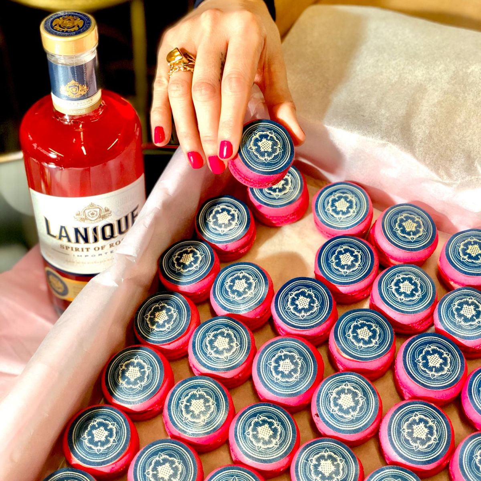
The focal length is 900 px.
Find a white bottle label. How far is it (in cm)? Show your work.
Position in the image: (85, 227)
Endpoints: (40, 247), (144, 201)
Size in pixels = sqrt((144 - 40)^2 + (247 - 201)^2) = 114 px
Real size: about 8.1 cm
Depth = focal length * real size / size in pixels = 900 * 8.1 / 114 = 63.9 cm
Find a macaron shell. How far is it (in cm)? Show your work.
Position in the image: (110, 467)
Endpoints: (63, 447), (134, 455)
Size in pixels = sqrt((134 - 63)^2 + (455 - 447)^2) = 71 px
Real size: about 4.5 cm
Depth = focal length * real size / size in pixels = 900 * 4.5 / 71 = 57.0 cm
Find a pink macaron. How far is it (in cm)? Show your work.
Position in the image: (417, 437)
Endpoints: (389, 411), (446, 464)
Size in pixels = sqrt((446 - 389)^2 + (464 - 411)^2) = 78 px
Real size: about 5.1 cm
Depth = focal length * real size / size in pixels = 900 * 5.1 / 78 = 58.8 cm
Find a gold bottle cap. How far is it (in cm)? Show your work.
Position in the image: (69, 33)
Endpoints: (40, 33), (97, 33)
Size in pixels = 97 - 40 = 57 px
Real size: about 3.6 cm
Depth = focal length * real size / size in pixels = 900 * 3.6 / 57 = 56.8 cm
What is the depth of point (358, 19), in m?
0.787
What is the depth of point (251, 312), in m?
0.636
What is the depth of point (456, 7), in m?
0.846
